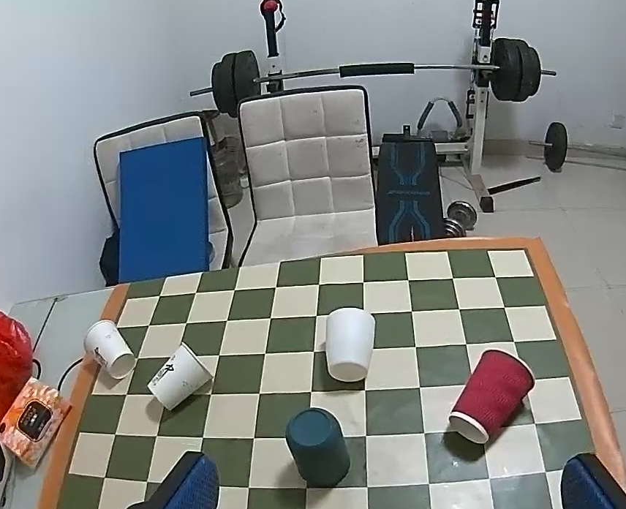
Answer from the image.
How far away does the point at (336, 198) sit from the point where this was shot in feet? 5 feet.
Report the depth value at the point at (420, 137). (Unit: feet) 8 feet from the camera.
Give me the range from the camera to the point at (376, 23). (Unit: feet) Roughly 7 feet.
How distant is the point at (556, 115) from the point at (376, 23) in feet? I'd say 4 feet.
what is distance of the point at (556, 115) to the camera
(Unit: feet) 8 feet.
Estimate the distance between the camera and the point at (181, 87). (Unit: feet) I'd estimate 7 feet.
Going by depth from the camera, is the point at (341, 205) the nearer one relative to the point at (446, 450)? No
